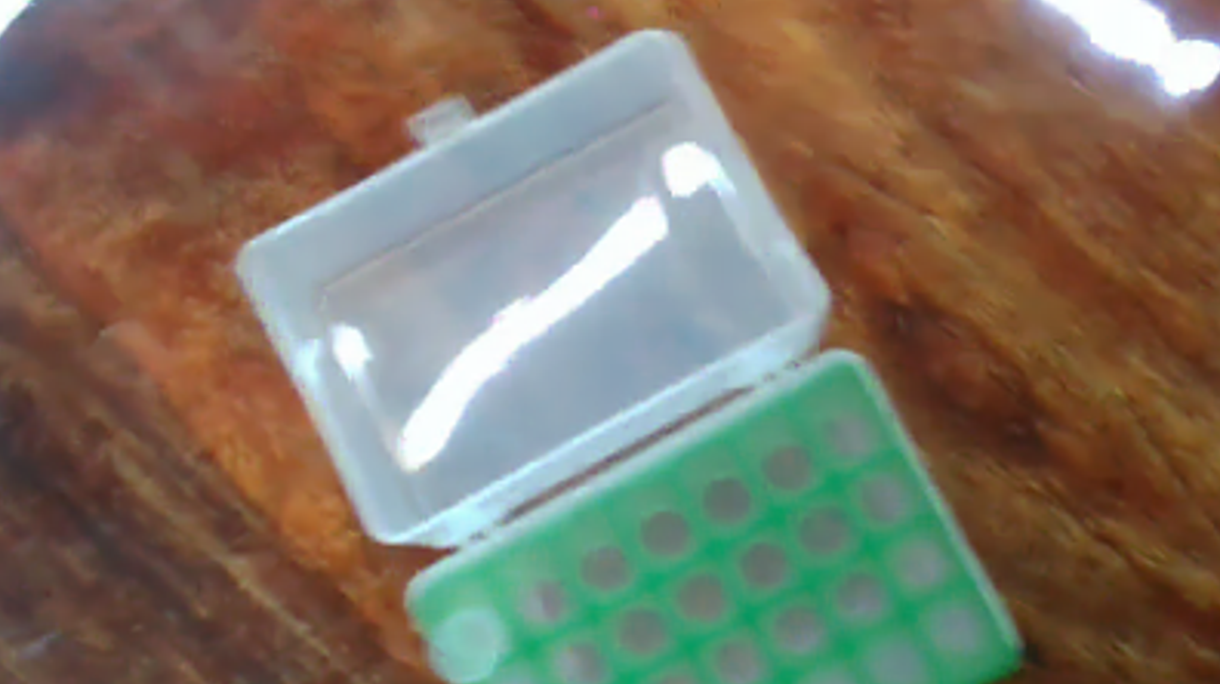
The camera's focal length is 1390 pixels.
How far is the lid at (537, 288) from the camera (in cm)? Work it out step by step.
Real span ~ 16.4 cm
Opposite edges: (313, 412), (753, 170)
Span in pixels = sqrt((753 - 313)**2 + (412 - 170)**2) = 502 px
Distance from the camera = focal length * real span / span in pixels = 1390 * 16.4 / 502 = 45.4 cm
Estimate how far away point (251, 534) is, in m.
0.457
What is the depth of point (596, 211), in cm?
45.6
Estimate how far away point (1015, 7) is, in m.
0.458
